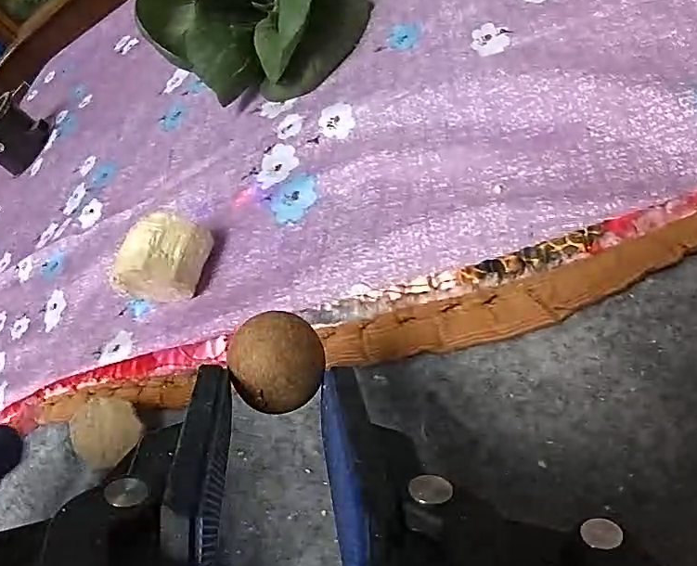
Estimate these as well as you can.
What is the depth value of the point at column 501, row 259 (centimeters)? Approx. 16 cm.
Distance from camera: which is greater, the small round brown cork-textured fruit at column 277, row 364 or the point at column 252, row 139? The point at column 252, row 139.
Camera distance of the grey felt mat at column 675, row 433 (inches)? Approx. 5 in.
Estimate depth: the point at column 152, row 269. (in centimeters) Approx. 23 cm.
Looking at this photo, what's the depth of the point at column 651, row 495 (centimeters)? Approx. 11 cm.
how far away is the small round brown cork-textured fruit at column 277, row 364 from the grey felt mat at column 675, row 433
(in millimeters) Approx. 95 mm.
